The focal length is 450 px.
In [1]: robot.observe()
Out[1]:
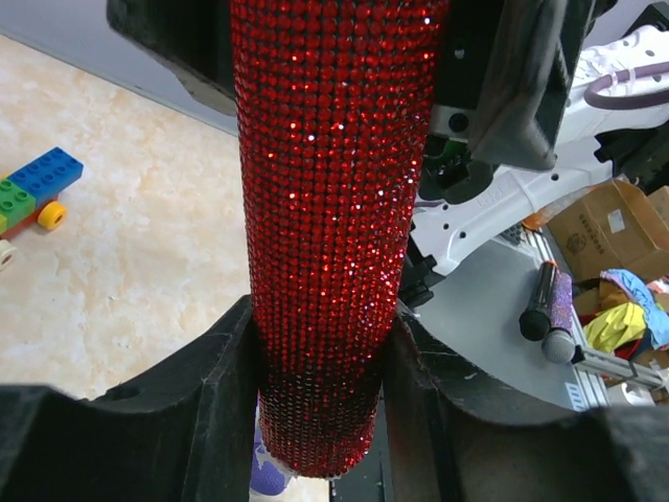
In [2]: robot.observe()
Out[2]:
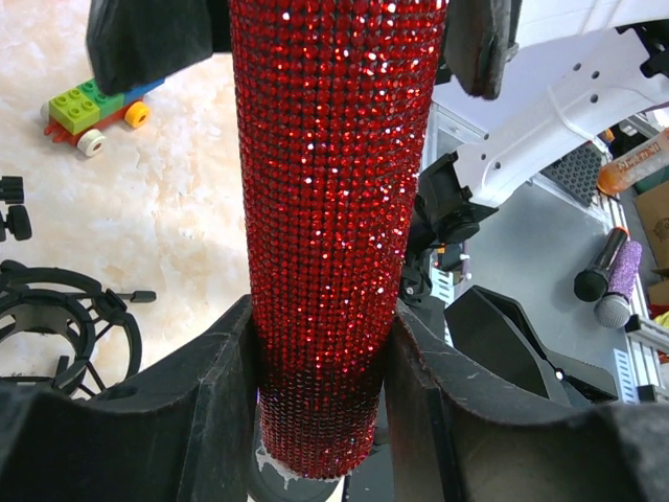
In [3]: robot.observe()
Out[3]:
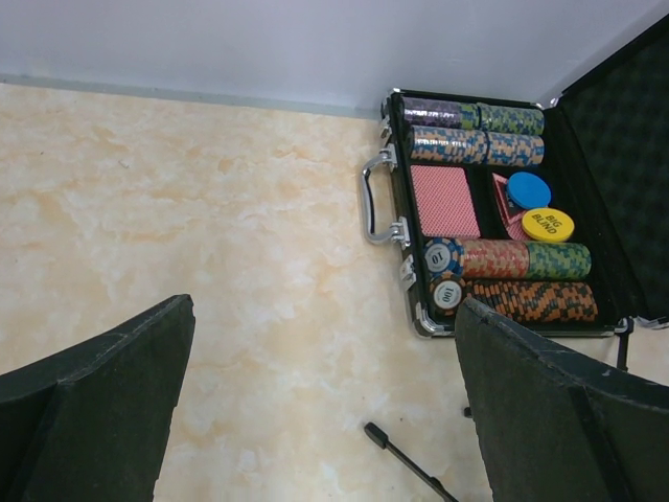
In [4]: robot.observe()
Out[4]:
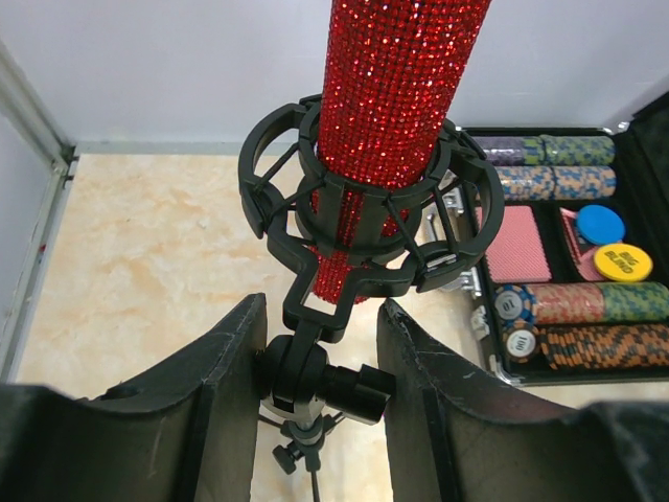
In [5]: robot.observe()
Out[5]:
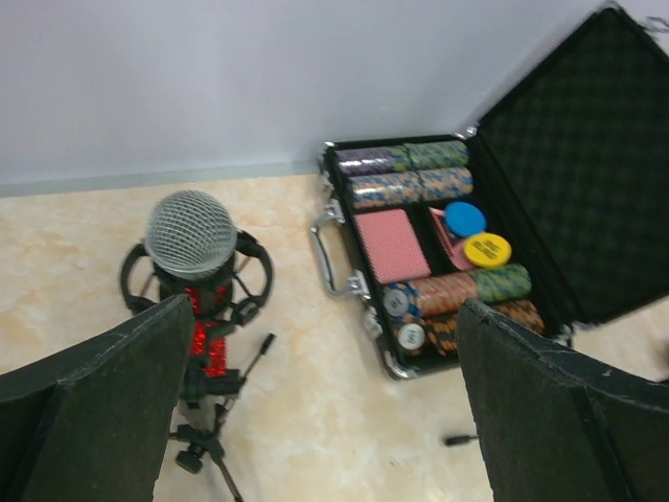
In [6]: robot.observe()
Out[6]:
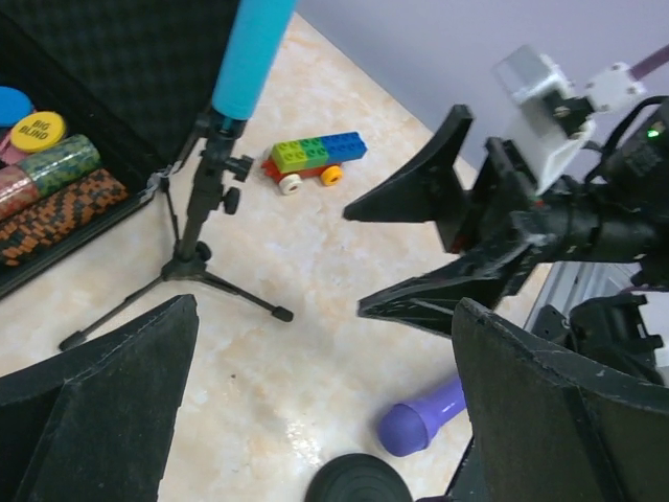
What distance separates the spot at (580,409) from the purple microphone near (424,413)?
390 mm
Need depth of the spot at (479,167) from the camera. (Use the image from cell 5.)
589 mm
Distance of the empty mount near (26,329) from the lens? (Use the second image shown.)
240 mm
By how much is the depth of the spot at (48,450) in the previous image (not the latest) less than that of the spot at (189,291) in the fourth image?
392 mm
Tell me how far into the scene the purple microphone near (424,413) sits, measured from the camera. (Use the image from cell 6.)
440 mm
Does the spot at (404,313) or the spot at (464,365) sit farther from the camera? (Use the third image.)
The spot at (404,313)
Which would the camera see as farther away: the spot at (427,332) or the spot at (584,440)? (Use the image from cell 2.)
The spot at (427,332)
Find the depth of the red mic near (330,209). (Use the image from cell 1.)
86 mm
